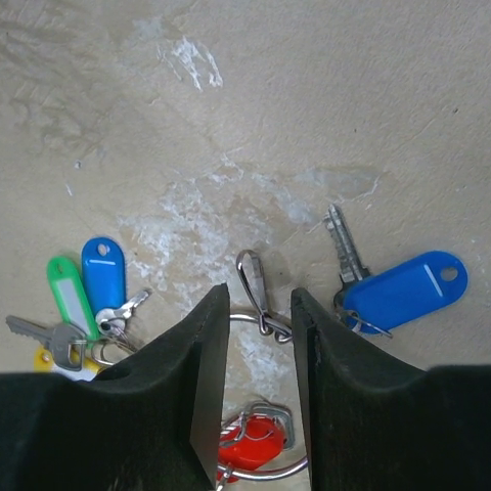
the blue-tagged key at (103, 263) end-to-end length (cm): 3
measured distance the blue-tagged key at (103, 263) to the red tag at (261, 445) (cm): 11
